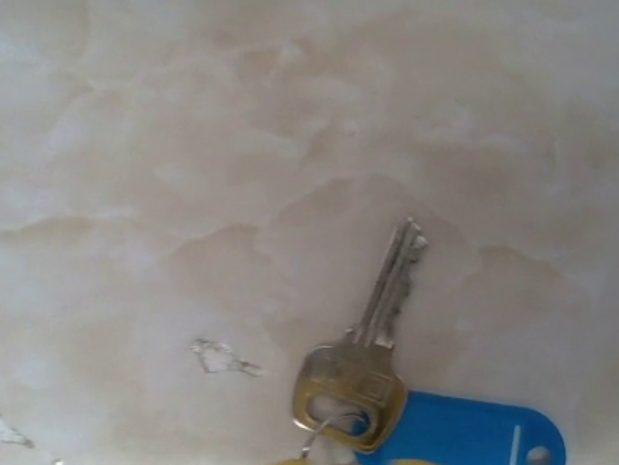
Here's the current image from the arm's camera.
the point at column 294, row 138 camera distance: 13 cm.
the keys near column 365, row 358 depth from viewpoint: 13 cm.
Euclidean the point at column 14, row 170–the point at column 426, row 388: 11 cm.
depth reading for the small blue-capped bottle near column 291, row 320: Small blue-capped bottle not visible.
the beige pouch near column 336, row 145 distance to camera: Not found.
